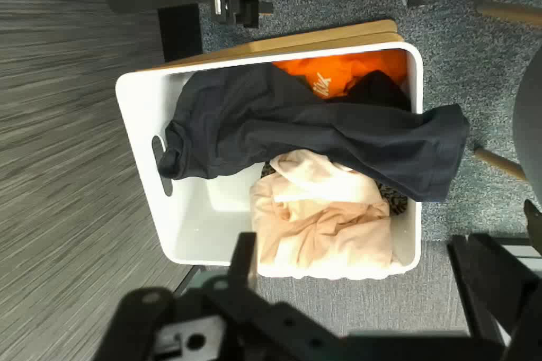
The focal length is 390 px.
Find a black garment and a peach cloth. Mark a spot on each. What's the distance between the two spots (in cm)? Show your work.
Black garment: pixel (292, 124), depth ≈ 53.9 cm
Peach cloth: pixel (319, 227), depth ≈ 58.0 cm
Difference in the image plane ≈ 15.3 cm
Depth difference = 58.0 - 53.9 = 4.1 cm
Distance = sqrt(difference in the image plane^2 + depth difference^2) = sqrt(15.3^2 + 4.1^2) = 15.8 cm
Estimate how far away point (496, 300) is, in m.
0.14
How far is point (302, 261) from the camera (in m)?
0.56
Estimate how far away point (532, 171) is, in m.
0.59
